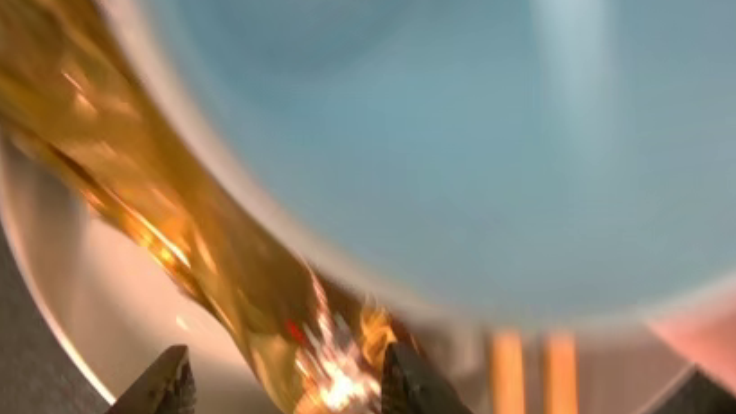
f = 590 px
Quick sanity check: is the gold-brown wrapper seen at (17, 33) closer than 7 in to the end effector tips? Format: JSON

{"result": true}

